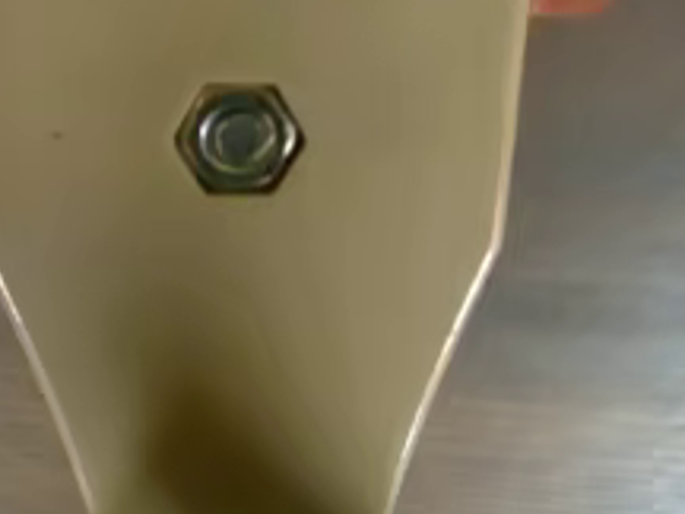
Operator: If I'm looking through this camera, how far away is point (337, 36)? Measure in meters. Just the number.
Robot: 0.059
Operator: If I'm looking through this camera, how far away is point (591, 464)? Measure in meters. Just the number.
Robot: 0.170
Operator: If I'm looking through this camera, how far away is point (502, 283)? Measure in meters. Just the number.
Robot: 0.155
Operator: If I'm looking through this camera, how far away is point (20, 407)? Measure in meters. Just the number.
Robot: 0.155
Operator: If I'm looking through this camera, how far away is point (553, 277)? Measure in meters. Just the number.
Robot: 0.156
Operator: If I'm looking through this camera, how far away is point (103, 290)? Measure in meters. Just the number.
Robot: 0.065
